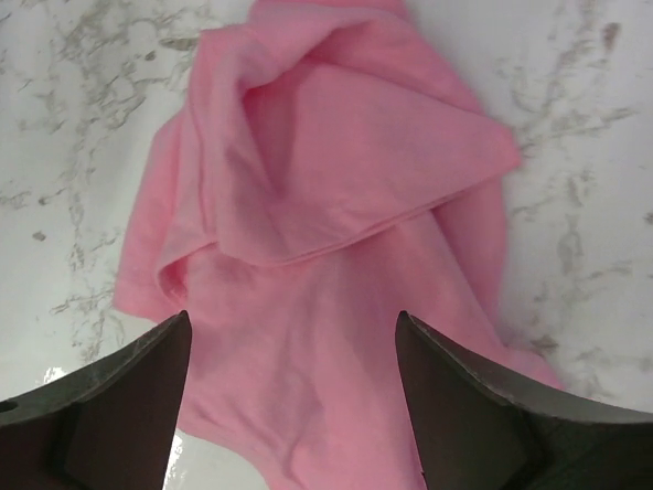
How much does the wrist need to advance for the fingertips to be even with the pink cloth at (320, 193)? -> Approximately 91 millimeters.
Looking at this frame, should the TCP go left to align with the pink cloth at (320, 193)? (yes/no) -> No.
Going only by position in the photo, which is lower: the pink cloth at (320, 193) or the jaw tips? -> The jaw tips.
